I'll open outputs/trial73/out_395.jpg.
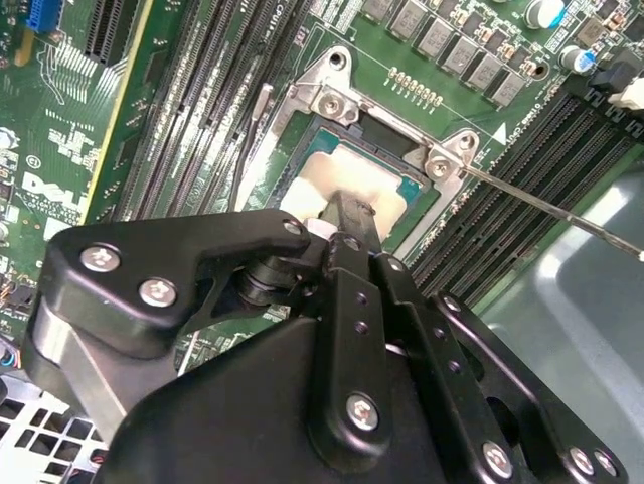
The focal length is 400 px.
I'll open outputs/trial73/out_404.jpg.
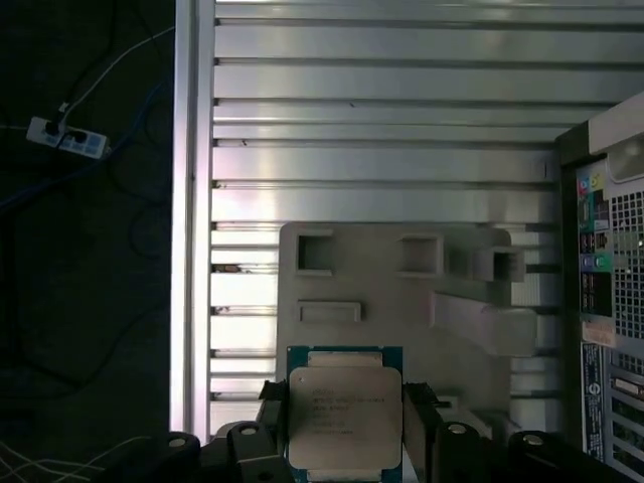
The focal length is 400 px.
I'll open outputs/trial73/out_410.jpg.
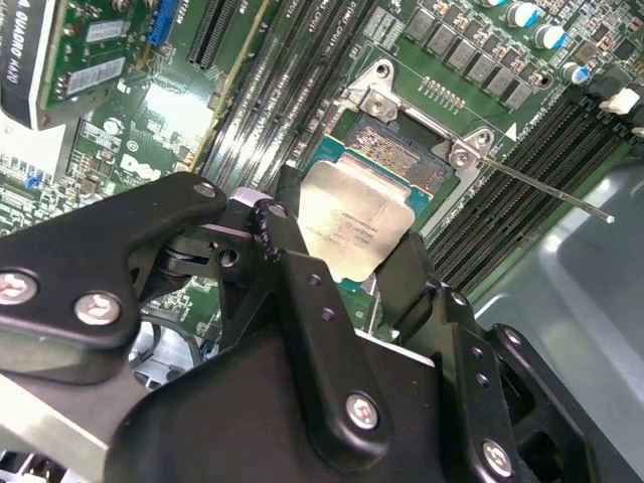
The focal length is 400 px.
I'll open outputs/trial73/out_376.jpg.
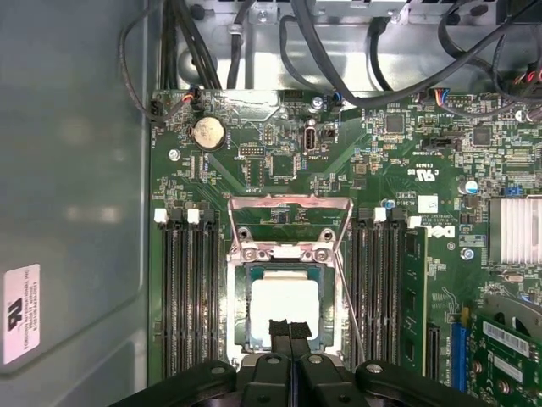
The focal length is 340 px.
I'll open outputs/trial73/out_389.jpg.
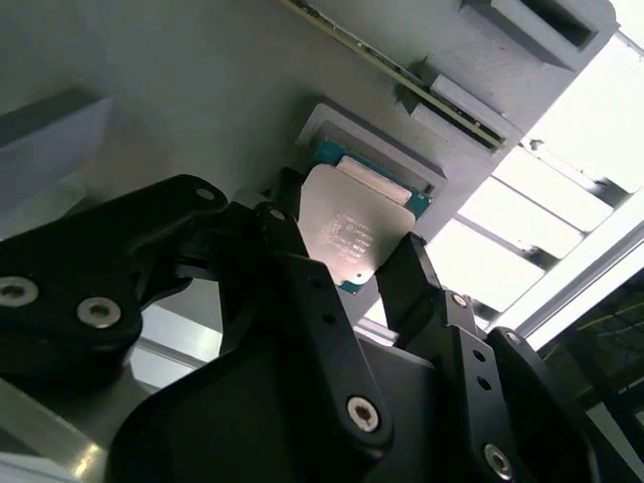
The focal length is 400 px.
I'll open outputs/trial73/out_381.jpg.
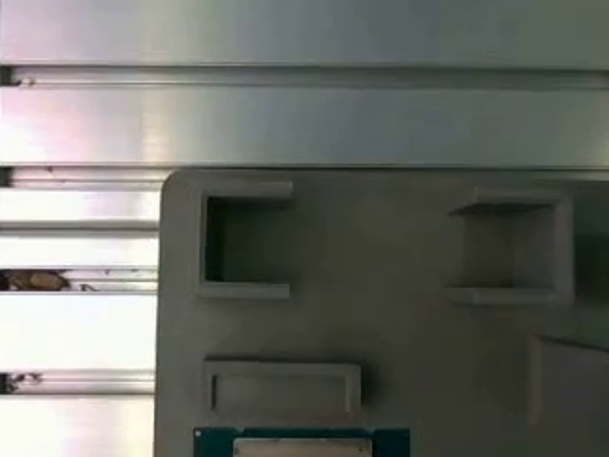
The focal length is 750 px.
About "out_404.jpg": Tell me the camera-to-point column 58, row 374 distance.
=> 1.171 m
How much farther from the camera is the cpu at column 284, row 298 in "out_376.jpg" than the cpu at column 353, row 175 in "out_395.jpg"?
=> 0.067 m
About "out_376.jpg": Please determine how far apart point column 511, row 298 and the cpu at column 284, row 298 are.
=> 0.127 m
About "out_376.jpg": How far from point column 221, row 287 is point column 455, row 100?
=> 0.201 m
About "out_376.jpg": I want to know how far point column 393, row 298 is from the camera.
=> 0.220 m
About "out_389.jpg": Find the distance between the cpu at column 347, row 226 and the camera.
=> 0.143 m
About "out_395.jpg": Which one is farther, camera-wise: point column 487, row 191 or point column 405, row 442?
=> point column 487, row 191
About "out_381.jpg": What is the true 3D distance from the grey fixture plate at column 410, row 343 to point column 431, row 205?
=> 0.053 m
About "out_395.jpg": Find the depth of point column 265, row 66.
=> 0.134 m
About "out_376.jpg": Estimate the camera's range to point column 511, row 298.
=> 0.180 m
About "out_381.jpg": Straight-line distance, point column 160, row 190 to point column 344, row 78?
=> 0.085 m
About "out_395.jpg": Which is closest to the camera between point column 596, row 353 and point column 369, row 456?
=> point column 369, row 456
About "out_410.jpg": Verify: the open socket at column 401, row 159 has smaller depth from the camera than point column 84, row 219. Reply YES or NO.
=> NO
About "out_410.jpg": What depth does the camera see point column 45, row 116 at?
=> 0.119 m
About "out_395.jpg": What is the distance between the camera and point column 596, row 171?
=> 0.152 m
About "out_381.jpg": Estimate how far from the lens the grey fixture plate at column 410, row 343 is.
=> 0.284 m
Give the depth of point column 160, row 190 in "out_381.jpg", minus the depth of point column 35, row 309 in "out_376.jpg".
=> 0.164 m
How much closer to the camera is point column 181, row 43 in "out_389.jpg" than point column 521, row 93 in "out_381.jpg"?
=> 0.160 m
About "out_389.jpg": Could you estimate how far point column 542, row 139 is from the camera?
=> 0.160 m
